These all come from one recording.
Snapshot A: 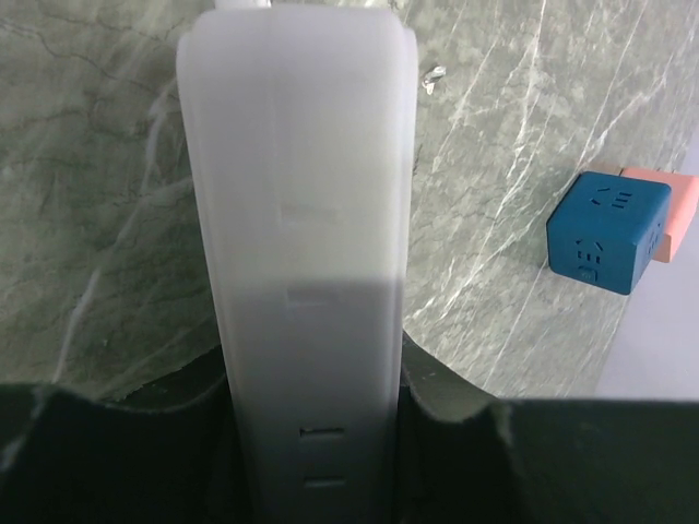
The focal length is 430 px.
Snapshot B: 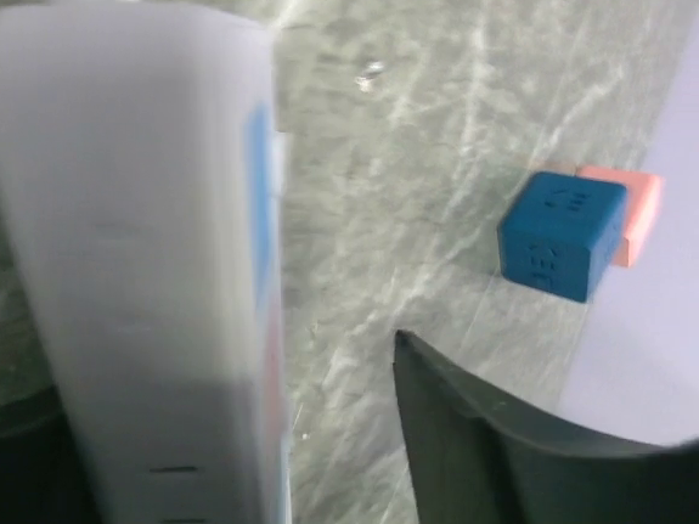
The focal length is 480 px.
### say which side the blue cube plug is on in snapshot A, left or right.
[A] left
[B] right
B

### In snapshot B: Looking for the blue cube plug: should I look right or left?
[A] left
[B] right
B

